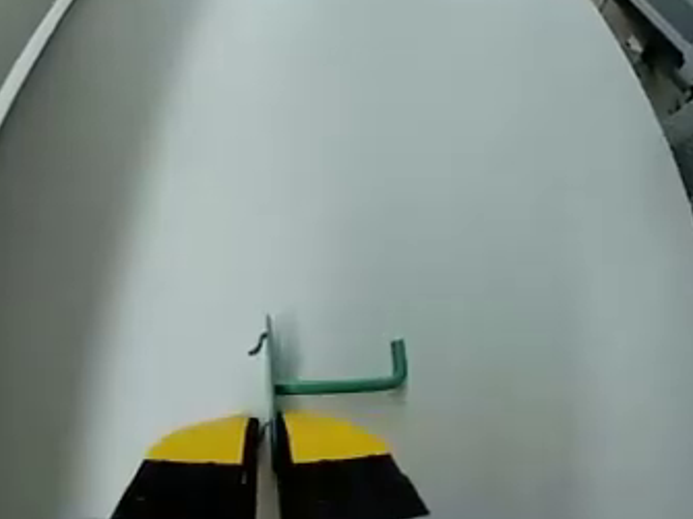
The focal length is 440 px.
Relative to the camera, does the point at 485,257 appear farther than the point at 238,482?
Yes

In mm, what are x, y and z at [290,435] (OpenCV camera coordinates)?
(-11, 40, 92)

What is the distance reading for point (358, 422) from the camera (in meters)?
0.130

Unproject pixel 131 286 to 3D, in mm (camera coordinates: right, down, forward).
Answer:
(-73, 11, 138)

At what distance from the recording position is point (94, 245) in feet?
0.465

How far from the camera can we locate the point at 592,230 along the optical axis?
166 millimetres

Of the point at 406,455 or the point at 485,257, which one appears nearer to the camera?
the point at 406,455

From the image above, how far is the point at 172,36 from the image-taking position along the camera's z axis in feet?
0.612

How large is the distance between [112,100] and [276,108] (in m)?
0.077

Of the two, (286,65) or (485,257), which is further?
(286,65)

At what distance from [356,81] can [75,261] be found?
5.47 inches

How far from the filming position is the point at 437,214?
16.1cm

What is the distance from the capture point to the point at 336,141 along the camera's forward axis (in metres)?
0.169

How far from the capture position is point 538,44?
0.210m

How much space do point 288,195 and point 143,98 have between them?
0.084m

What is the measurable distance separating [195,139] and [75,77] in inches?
3.27

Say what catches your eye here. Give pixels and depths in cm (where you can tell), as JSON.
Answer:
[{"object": "white table", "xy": [418, 100], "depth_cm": 18.1}, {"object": "green wire hook", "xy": [340, 385]}]

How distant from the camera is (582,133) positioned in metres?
0.186
